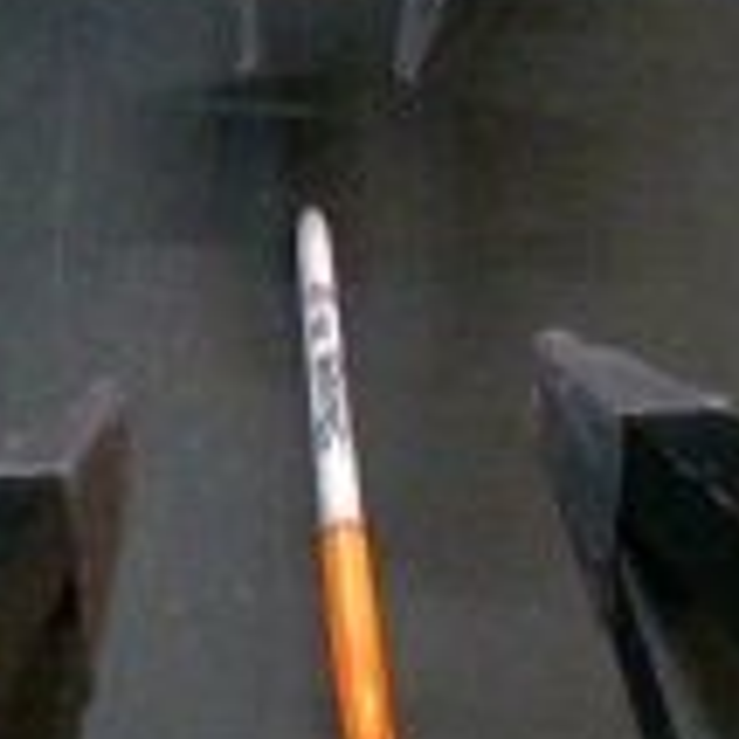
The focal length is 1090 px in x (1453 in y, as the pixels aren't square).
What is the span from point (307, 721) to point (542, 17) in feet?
0.73

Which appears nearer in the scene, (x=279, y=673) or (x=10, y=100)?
(x=279, y=673)

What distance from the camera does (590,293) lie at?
36.0 centimetres

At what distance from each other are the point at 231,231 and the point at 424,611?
4.45 inches

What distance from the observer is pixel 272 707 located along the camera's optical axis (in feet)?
0.97

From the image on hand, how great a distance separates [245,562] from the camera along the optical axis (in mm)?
311

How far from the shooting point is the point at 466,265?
0.36 meters

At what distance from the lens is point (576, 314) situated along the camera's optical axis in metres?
0.36

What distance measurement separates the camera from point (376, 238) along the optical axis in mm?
360

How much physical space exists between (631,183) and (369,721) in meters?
0.18

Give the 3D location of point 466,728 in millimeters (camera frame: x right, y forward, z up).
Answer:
(26, 300, -72)

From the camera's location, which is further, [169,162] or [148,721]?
[169,162]

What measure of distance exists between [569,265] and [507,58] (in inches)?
2.79

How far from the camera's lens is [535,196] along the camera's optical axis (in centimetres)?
37.4

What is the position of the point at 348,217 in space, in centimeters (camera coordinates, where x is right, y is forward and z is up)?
(-0.7, 36.2, 3.9)

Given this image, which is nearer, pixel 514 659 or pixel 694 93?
pixel 514 659

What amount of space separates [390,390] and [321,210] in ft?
0.18

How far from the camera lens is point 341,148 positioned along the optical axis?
373 mm

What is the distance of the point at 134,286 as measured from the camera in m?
0.34

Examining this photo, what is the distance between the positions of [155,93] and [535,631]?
0.612 ft

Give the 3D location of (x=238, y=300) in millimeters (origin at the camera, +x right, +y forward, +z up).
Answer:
(-42, 345, 17)
